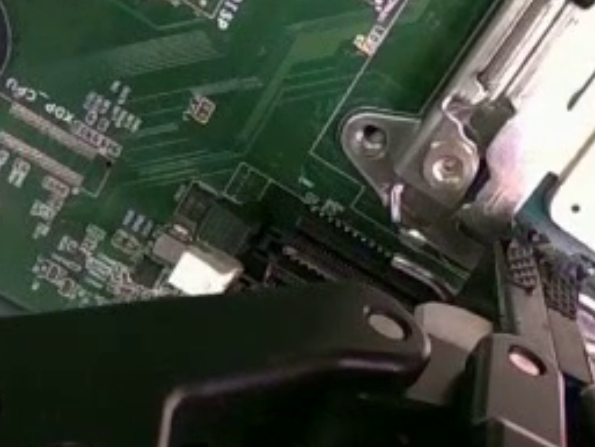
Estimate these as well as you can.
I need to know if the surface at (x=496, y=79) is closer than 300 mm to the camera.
yes
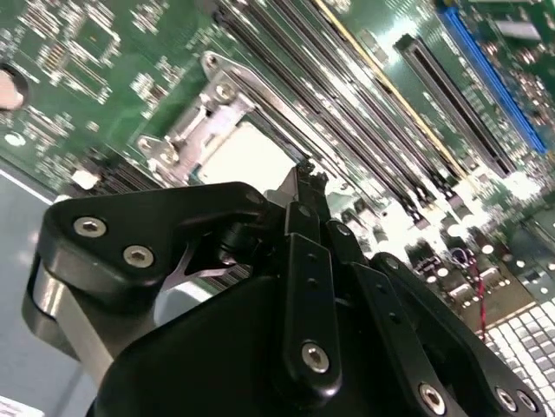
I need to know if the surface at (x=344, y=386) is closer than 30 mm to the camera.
no
